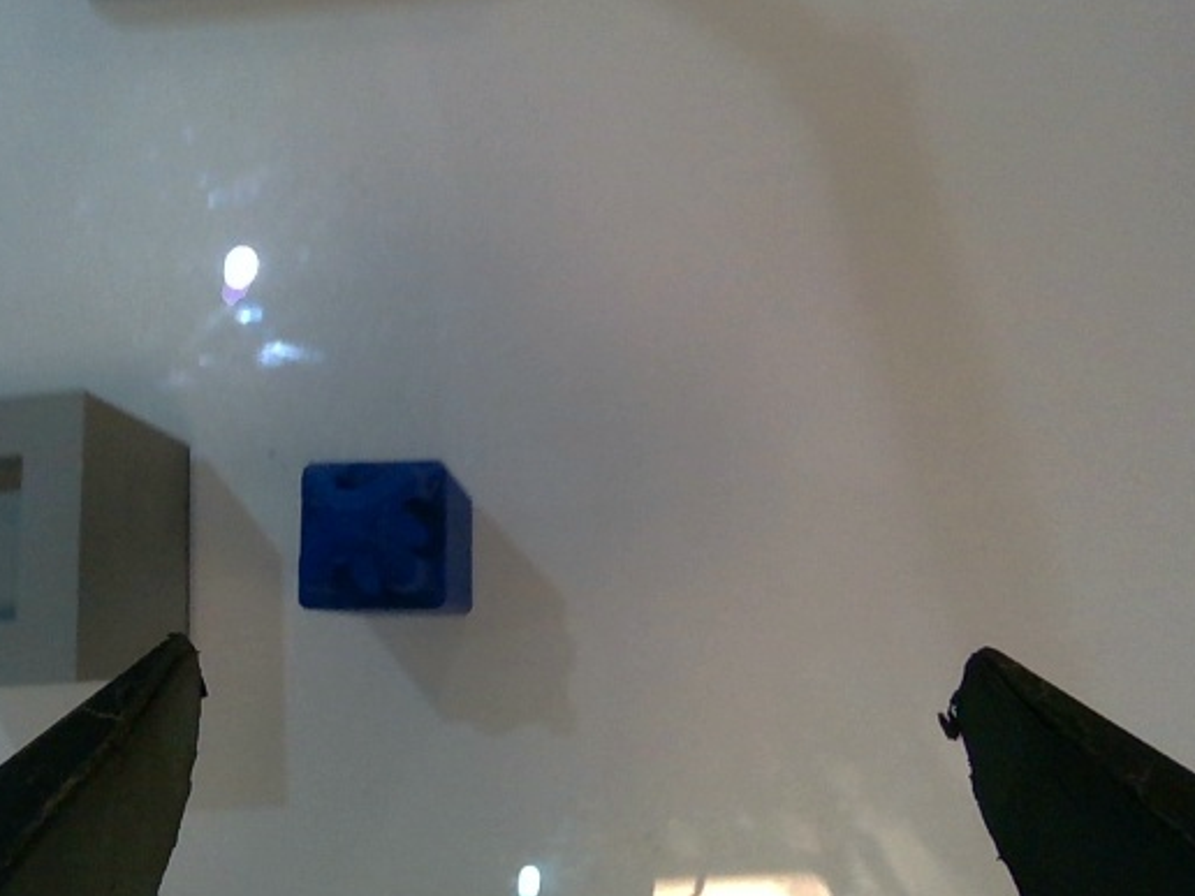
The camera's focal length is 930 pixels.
Q: Planning a pinch grasp on the small deep-blue plastic block: how wide is it?
A: 1.7 inches.
